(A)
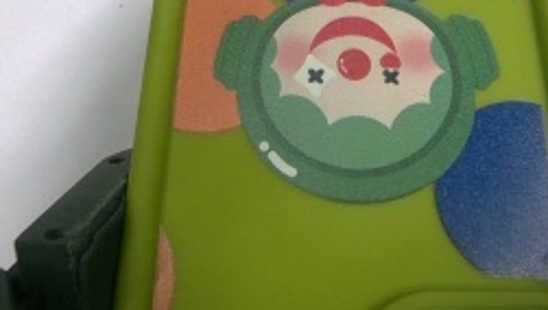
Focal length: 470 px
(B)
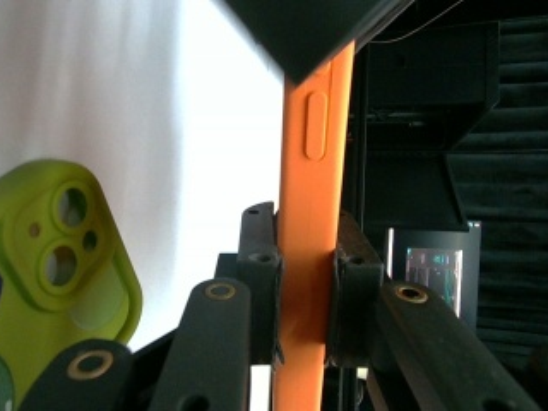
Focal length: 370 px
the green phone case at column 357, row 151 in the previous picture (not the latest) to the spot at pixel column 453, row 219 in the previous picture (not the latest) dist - 0.7 in.
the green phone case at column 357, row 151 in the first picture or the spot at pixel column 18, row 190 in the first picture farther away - The spot at pixel column 18, row 190 in the first picture.
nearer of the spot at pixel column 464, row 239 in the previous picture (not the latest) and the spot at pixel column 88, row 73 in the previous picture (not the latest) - The spot at pixel column 464, row 239 in the previous picture (not the latest).
